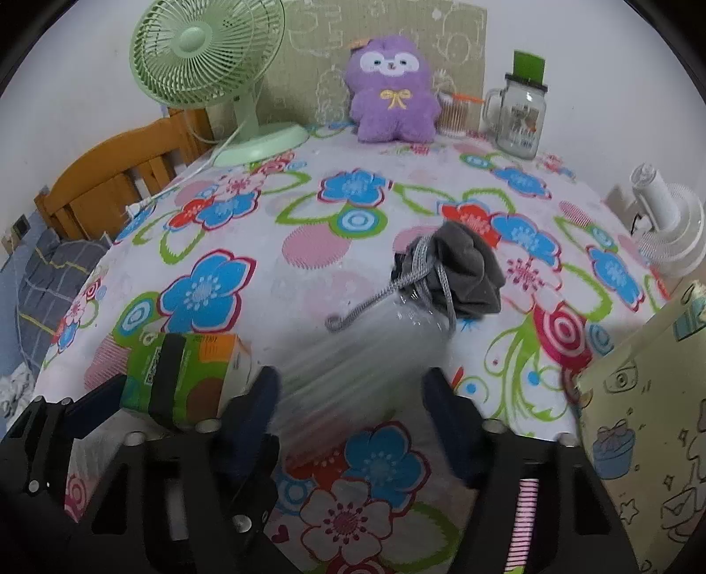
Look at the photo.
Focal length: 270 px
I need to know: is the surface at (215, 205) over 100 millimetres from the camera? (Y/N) Y
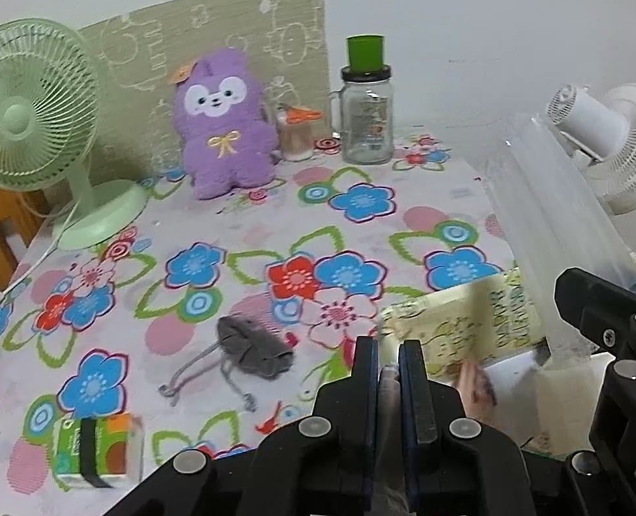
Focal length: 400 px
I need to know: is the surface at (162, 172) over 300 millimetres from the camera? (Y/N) Y
